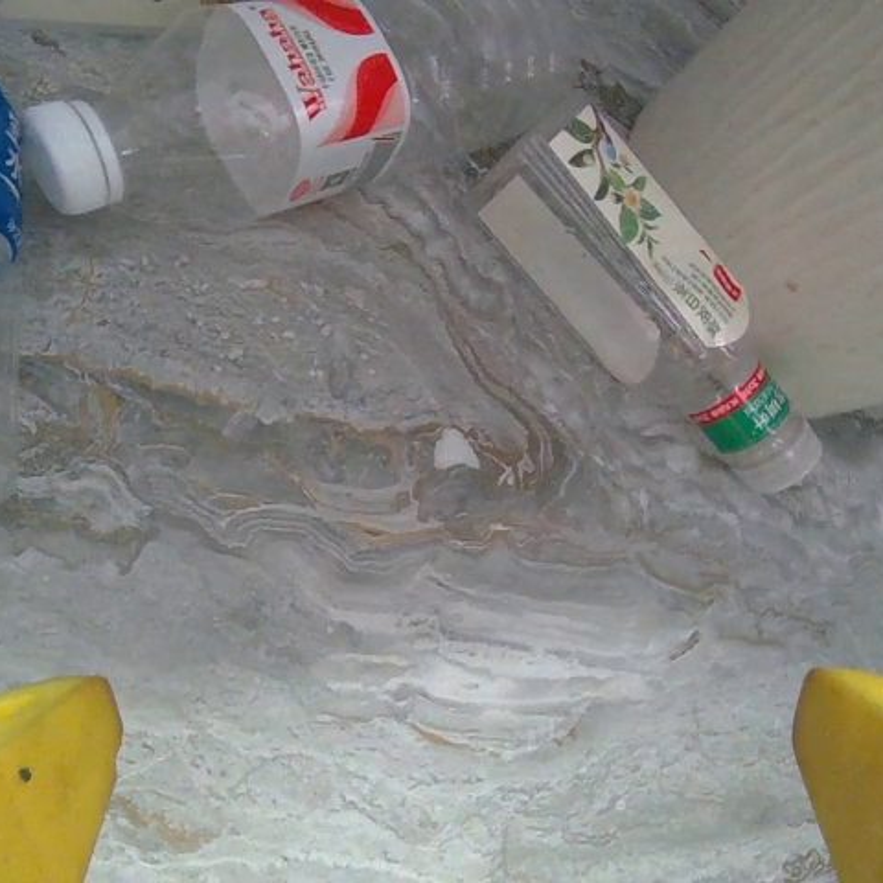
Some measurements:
### Scanning the image right to left, which of the green label at 755,412 or the orange-and-white label at 333,63 would the arm reach last?
the orange-and-white label

### Sweeping the green label at 755,412 closer to the orange-and-white label at 333,63: fingers go on which side of the green label at 755,412, left or right, in the camera view?
right

